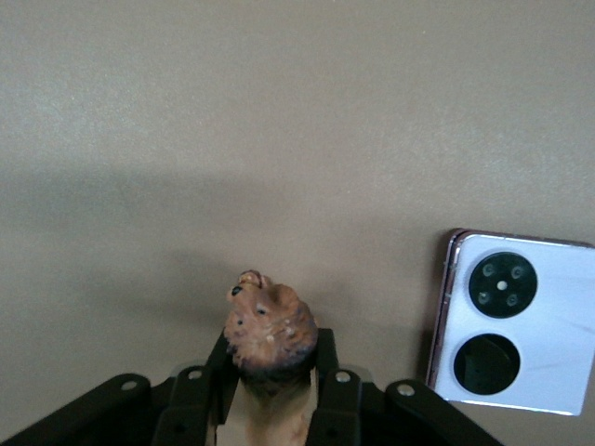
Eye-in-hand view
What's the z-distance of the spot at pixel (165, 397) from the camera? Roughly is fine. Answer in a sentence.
From where the picture was taken, the spot at pixel (165, 397) is about 11 cm away.

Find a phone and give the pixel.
(510, 321)

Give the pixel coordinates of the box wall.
I don't see any box wall in this image.

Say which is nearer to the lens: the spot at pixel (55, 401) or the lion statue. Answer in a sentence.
Comparing the spot at pixel (55, 401) and the lion statue, the smaller distance from the camera belongs to the lion statue.

